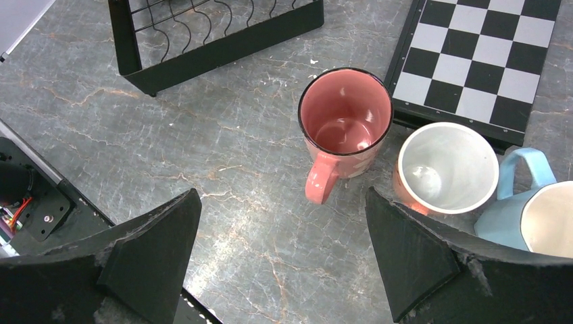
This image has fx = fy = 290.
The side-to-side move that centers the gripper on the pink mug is 7 cm to the right.
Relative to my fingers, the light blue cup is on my right.
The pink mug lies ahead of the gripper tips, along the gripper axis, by 18 cm.
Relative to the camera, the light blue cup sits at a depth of 26 cm.
